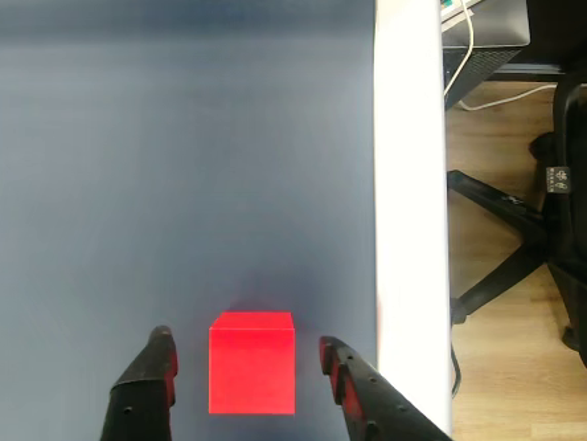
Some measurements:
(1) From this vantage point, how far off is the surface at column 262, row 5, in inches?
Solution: roughly 8.1 in
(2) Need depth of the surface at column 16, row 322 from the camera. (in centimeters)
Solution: roughly 18.0 cm
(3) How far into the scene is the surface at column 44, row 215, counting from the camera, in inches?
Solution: roughly 7.3 in
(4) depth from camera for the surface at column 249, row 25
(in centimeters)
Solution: roughly 20.5 cm
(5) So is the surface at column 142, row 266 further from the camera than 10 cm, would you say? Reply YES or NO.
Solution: YES
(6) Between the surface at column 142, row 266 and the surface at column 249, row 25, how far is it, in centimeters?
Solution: roughly 16.1 cm
